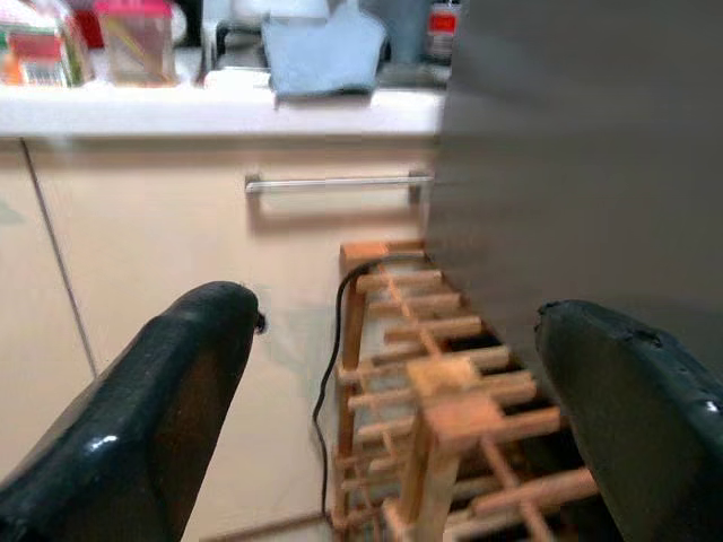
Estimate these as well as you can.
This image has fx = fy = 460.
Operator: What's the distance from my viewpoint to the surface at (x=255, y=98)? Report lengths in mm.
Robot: 421
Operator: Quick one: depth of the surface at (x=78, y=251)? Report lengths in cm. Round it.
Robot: 46
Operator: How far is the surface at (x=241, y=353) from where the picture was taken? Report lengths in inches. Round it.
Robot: 4
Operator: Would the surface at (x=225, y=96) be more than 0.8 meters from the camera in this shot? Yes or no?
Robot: No
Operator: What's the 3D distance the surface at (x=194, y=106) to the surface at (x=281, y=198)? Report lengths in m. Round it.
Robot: 0.12
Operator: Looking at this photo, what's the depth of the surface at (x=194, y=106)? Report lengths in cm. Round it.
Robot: 41
